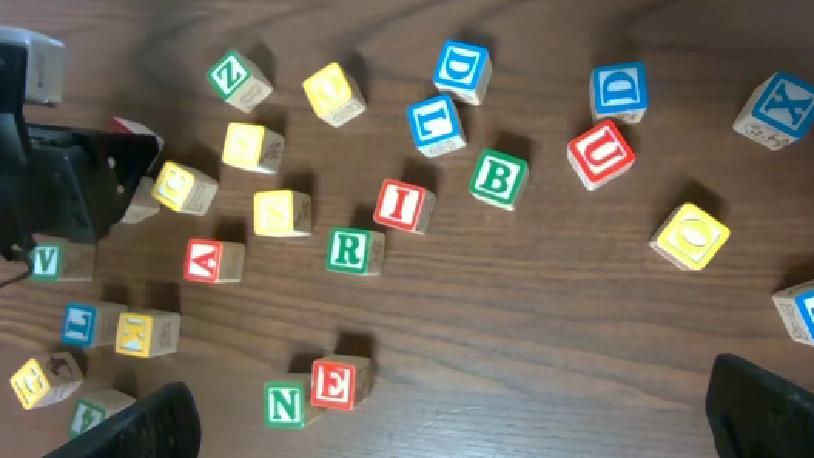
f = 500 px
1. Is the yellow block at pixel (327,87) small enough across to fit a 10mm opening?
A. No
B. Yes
A.
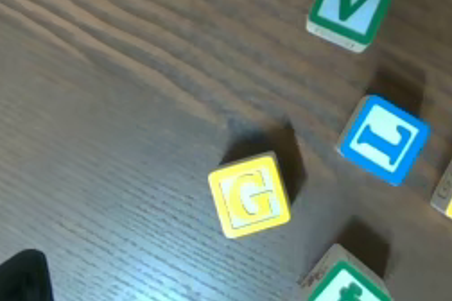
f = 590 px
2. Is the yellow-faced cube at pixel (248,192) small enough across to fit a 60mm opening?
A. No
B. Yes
B.
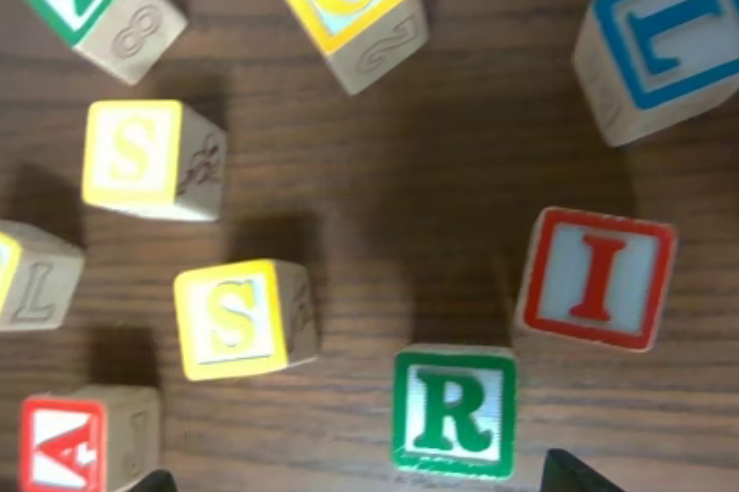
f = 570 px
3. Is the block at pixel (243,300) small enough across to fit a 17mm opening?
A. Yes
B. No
B.
